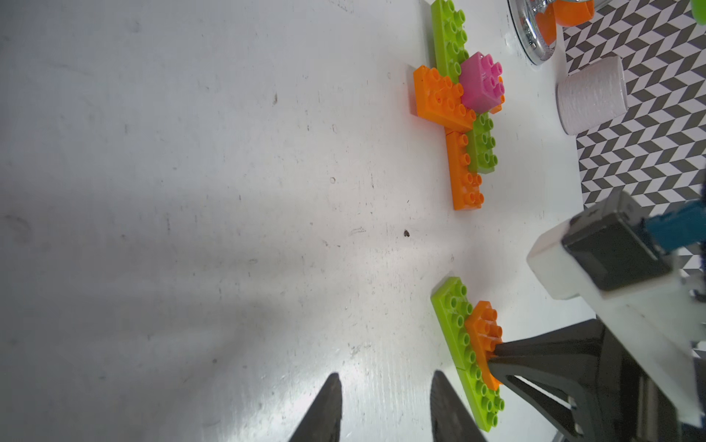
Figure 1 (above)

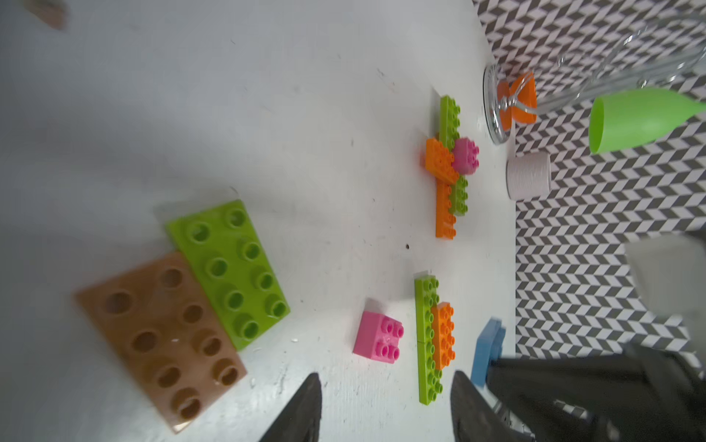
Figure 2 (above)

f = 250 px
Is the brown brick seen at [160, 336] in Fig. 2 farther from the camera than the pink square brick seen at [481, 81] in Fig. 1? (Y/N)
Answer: N.
